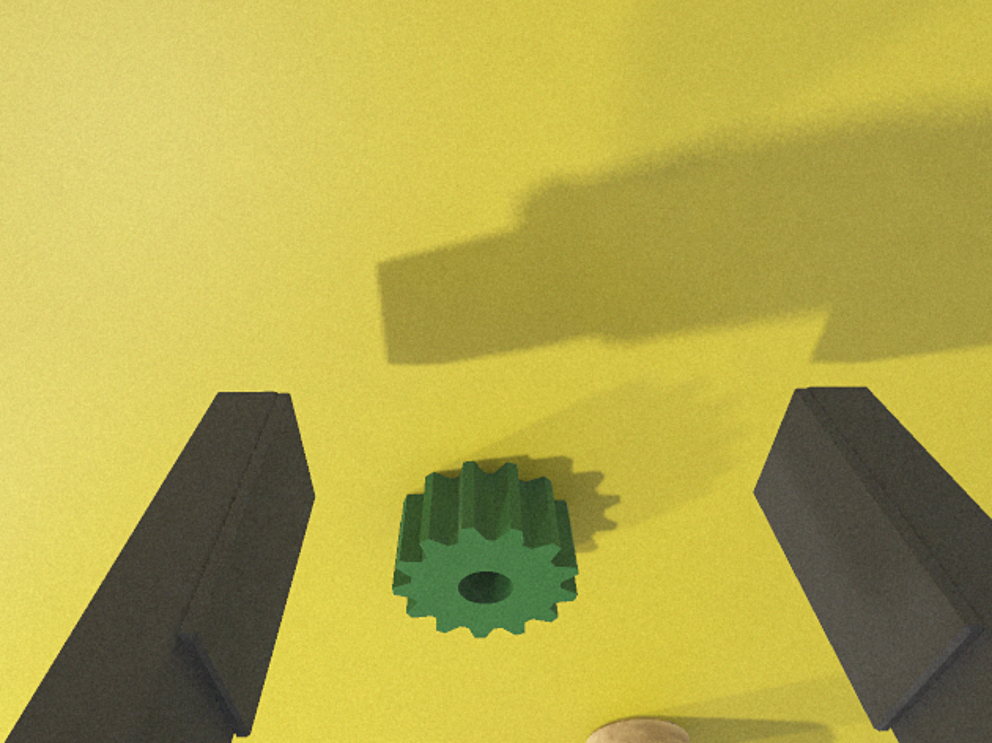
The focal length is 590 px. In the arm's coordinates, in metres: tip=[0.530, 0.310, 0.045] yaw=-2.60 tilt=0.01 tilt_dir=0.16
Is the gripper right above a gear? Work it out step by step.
Gear: at (485, 540)
Spot straight below the gripper: (524, 335)
Gap right in the image ≈ -0.008 m
Gap up in the image ≈ -0.038 m
Image right, in the arm's axes = (cos(yaw), sin(yaw)) = (cos(-2.60), sin(-2.60)) = (-0.857, -0.516)
Image up, in the arm's axes = (-sin(yaw), cos(yaw)) = (0.516, -0.857)
Move = gap right × image right + gap up × image up = -0.008 × (-0.857, -0.516) + (-0.038) × (0.516, -0.857) = (-0.013, 0.037) m
Goal = tip + move = (0.530, 0.310) + (-0.013, 0.037) = (0.517, 0.347) m
Distance to move = √((-0.013)² + 0.037²) = 0.039 m
Lined up (within 0.02 m)? 0.039 ≥ 0.02, so no
